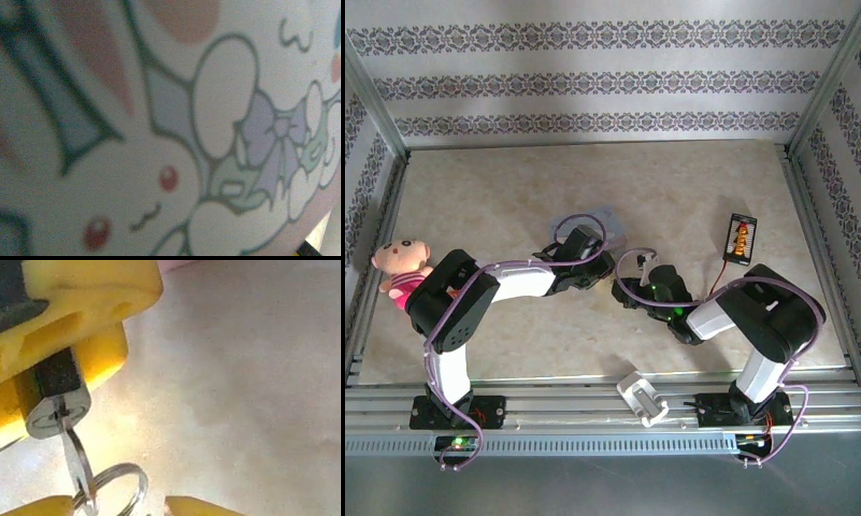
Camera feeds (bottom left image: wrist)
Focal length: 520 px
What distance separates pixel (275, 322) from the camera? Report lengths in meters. 0.122 m
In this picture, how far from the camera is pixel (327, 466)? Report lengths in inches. 4.2 in
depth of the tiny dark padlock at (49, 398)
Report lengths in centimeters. 10.0 cm
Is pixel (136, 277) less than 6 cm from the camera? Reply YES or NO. NO
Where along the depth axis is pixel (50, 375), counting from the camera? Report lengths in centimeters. 9.9 cm
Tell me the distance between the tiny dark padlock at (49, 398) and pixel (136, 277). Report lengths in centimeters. 2.9 cm
